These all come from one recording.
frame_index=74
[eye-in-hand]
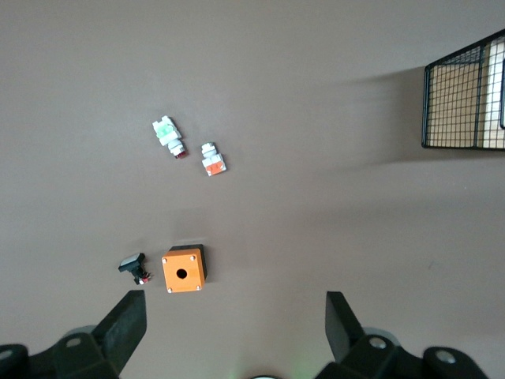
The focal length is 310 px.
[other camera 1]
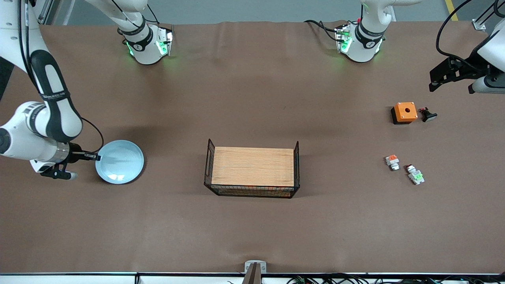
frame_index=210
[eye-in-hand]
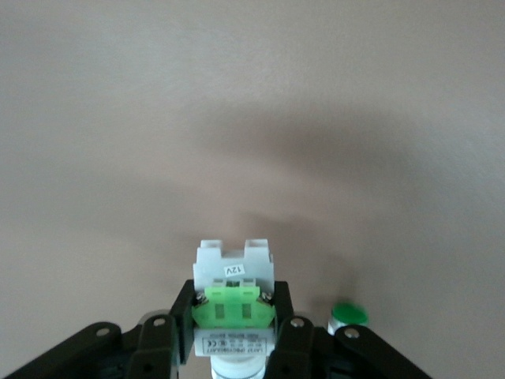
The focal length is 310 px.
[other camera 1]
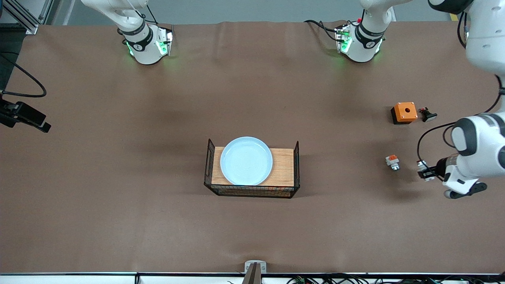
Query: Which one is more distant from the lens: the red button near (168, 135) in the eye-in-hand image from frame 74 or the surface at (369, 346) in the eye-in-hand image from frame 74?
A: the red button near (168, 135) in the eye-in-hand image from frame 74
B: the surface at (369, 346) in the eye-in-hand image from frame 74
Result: A
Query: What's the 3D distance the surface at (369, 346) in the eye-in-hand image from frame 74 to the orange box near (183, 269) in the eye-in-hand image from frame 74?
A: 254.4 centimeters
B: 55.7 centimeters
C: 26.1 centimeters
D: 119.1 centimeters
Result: B
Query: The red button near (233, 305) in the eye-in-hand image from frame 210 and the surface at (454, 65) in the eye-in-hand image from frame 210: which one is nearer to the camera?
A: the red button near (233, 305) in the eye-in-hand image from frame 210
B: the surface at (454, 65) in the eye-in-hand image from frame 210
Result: A
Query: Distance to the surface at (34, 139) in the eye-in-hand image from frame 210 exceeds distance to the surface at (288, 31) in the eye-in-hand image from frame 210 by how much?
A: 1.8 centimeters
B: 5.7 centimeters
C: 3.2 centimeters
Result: C
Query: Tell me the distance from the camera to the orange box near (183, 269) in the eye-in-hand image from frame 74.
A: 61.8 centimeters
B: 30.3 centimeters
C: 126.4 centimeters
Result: A
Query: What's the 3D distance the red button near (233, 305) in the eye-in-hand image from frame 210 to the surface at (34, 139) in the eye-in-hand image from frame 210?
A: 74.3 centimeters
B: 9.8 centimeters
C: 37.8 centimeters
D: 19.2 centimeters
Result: D
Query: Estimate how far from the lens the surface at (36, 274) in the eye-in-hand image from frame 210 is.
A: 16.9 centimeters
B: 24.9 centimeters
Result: B
